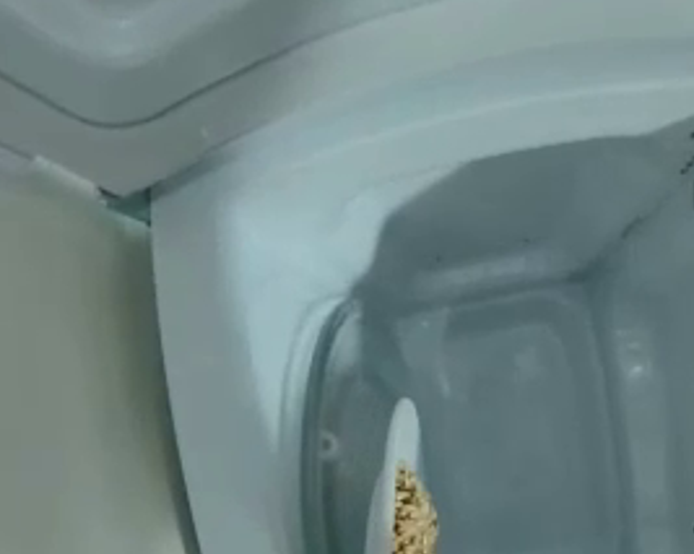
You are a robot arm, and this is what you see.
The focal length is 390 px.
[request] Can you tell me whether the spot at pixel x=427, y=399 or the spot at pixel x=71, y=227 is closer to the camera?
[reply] It looks like the spot at pixel x=71, y=227 is nearer.
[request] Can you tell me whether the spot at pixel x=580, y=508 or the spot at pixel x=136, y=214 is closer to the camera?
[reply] It looks like the spot at pixel x=136, y=214 is nearer.
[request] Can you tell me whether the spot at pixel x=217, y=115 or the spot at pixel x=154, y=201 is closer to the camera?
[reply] It looks like the spot at pixel x=217, y=115 is nearer.
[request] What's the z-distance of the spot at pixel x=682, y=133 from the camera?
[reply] That's 4.5 inches.
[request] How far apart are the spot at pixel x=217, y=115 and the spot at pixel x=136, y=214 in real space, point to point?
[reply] They're about 2.1 inches apart.
